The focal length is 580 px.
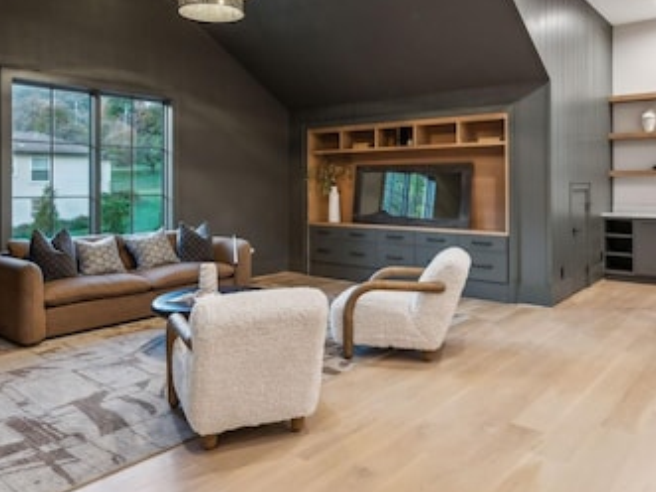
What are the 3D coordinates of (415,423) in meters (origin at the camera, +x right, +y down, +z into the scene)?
(0.46, 0.91, 3.08)

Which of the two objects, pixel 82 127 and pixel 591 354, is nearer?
pixel 591 354

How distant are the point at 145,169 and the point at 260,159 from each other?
1594 millimetres

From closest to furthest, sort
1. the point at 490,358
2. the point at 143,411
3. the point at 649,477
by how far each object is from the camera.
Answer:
the point at 649,477 < the point at 143,411 < the point at 490,358

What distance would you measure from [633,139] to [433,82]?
2.94m

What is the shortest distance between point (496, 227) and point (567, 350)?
2303 mm

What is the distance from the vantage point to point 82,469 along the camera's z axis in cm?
277

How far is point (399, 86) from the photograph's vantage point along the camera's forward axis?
6.48m

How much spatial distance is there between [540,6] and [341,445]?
443cm

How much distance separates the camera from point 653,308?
5.43 metres

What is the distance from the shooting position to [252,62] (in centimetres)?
715

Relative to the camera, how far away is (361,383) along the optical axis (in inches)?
143

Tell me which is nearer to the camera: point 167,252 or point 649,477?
point 649,477

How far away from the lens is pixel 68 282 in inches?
195

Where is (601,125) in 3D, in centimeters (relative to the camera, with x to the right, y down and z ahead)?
(343, -150, 690)

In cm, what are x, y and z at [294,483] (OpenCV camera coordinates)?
(-13, 99, 258)

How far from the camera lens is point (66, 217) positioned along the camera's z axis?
5958 millimetres

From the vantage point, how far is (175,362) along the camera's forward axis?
323 cm

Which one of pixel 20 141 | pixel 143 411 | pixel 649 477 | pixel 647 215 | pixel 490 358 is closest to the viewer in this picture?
pixel 649 477

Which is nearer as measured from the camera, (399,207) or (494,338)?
(494,338)

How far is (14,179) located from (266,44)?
2997mm

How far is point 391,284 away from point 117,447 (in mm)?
1791

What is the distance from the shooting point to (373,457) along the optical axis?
109 inches
